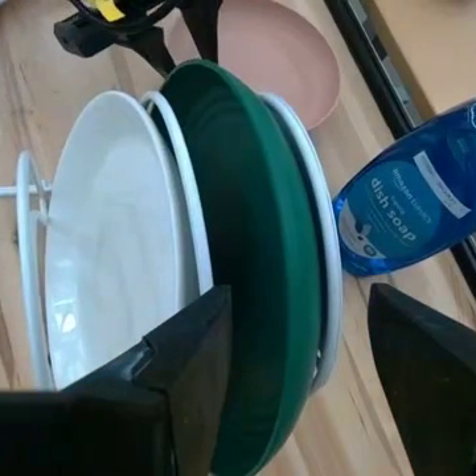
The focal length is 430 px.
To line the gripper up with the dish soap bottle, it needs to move 13 centimeters right.
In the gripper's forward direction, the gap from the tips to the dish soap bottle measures 21 centimeters.
